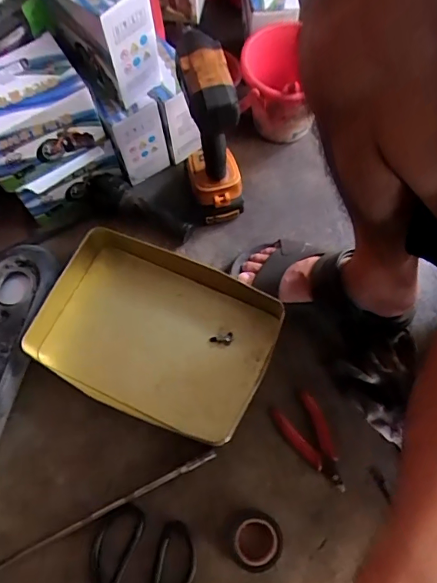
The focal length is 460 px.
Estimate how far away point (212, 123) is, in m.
0.604
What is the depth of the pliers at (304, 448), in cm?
59.3
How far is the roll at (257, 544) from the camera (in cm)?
55.0
